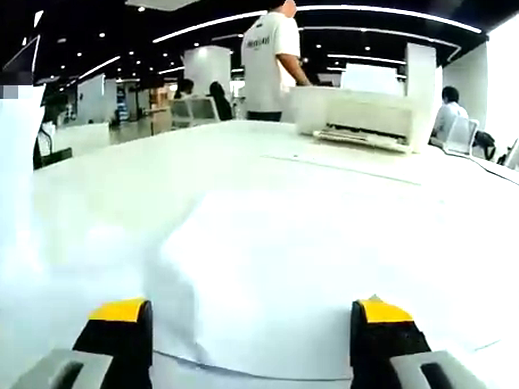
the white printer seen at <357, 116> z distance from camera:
61.9 centimeters
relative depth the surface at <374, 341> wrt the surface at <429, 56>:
-364.9 centimeters
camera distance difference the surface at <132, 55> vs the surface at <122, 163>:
386.7 centimeters
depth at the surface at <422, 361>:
4.9 centimeters
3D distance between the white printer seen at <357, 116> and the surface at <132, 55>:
570.2 centimeters
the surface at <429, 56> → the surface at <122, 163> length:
612.6 centimeters
